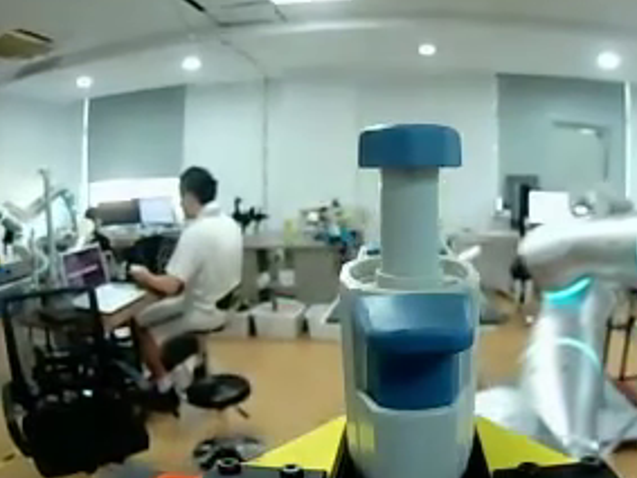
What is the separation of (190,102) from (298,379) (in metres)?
3.852

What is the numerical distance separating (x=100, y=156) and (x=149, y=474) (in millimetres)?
5882

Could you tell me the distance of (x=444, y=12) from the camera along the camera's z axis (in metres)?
3.429

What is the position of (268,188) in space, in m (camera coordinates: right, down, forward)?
(-0.572, -0.573, 5.443)

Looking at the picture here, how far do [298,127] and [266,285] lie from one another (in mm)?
2004

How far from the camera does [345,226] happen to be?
4.331m

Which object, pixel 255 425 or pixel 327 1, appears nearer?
pixel 255 425

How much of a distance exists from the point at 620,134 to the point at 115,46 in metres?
5.510

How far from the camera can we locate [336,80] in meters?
5.173

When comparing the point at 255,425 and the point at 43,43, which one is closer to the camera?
the point at 255,425

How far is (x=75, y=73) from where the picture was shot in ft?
14.353

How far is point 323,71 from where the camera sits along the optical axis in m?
5.196

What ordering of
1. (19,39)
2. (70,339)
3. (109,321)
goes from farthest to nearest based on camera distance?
(19,39) > (109,321) > (70,339)

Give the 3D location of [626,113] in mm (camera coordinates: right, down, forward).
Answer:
(3591, -1521, 4672)

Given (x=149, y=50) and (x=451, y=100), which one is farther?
(x=451, y=100)

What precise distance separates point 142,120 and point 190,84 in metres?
0.786

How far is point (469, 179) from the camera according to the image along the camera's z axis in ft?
16.642

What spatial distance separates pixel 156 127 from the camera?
5687mm

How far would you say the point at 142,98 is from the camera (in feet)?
18.633

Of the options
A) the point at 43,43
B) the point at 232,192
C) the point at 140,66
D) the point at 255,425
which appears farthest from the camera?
the point at 232,192

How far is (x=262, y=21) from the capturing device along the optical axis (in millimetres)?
3704

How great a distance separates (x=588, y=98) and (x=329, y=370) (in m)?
4.264

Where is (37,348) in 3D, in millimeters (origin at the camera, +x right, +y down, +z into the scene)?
(-1172, 432, 1682)
